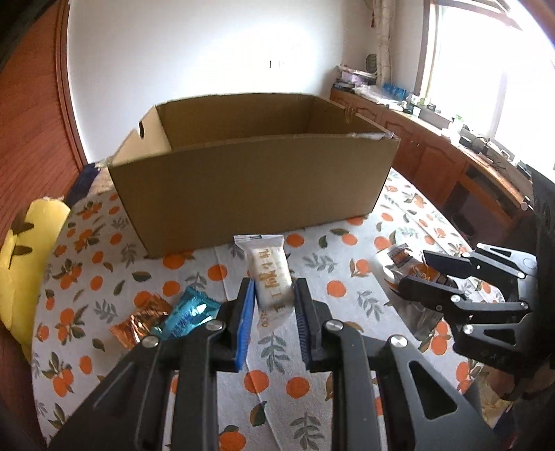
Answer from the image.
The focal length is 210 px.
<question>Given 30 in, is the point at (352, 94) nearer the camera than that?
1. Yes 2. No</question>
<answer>2.</answer>
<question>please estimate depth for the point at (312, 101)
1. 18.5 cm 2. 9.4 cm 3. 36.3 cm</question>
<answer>3.</answer>
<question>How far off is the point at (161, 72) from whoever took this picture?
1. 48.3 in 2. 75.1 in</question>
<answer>1.</answer>
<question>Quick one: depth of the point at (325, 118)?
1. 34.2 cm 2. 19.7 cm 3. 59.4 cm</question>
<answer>1.</answer>
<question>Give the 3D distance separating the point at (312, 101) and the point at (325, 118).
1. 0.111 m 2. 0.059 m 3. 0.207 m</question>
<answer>2.</answer>
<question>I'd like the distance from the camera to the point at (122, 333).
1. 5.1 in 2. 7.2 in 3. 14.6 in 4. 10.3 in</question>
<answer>1.</answer>
